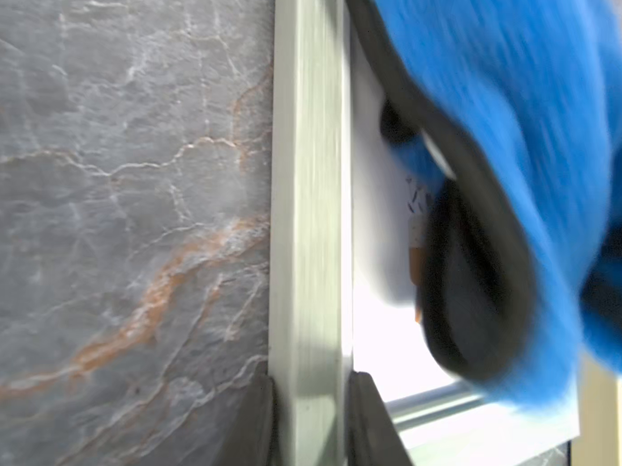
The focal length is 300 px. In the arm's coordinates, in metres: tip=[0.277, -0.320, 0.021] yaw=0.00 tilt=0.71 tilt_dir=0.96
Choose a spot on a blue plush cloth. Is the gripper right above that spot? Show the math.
Blue plush cloth: at (505, 35)
Spot straight below the gripper: (299, 390)
Error right in the image ≈ 0.034 m
Error up in the image ≈ 0.092 m
Image right, in the arm's axes = (cos(yaw), sin(yaw)) = (cos(0.00), sin(0.00)) = (1.000, 0.000)
Image up, in the arm's axes = (-sin(yaw), cos(yaw)) = (0.000, 1.000)
Move = error right · image right + error up · image up = 0.034 · (1.000, 0.000) + 0.092 · (0.000, 1.000) = (0.034, 0.092) m
Goal = tip + move = (0.277, -0.320) + (0.034, 0.092) = (0.311, -0.228) m
Length of the move = √(0.034² + 0.092²) = 0.098 m
Lined up (within 0.02 m)? 0.098 ≥ 0.02, so no
